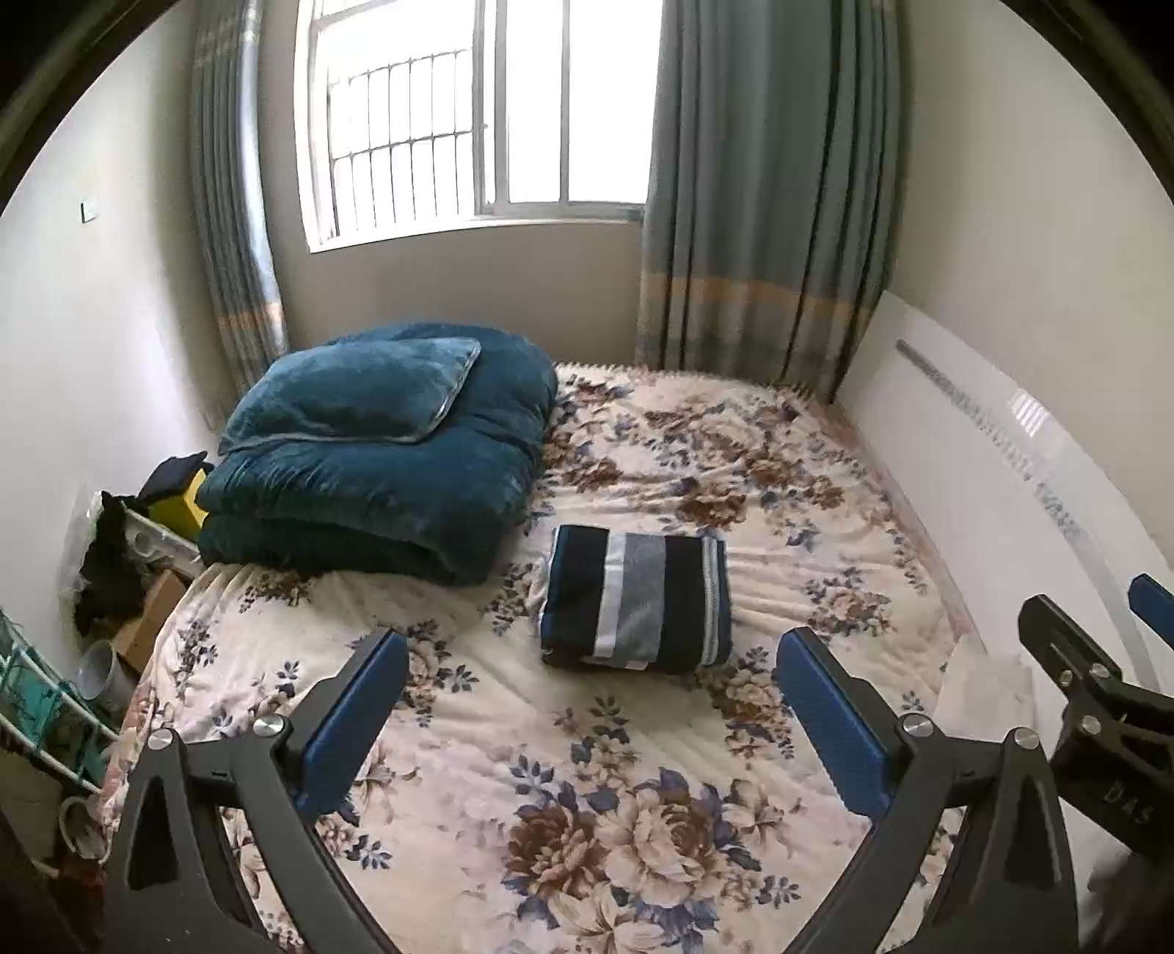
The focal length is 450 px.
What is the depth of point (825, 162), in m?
1.015
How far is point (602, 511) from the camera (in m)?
0.968
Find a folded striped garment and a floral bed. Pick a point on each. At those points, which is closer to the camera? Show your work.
Folded striped garment: pixel (637, 596), depth ≈ 67.8 cm
Floral bed: pixel (588, 771), depth ≈ 58.2 cm
Depths: 58.2 < 67.8
Closer to the camera: floral bed
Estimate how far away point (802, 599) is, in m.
0.801
